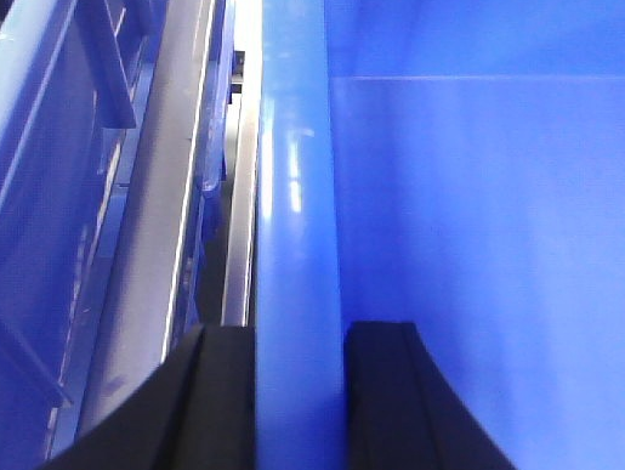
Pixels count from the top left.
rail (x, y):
(176, 142)
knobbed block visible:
no
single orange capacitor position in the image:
not in this picture
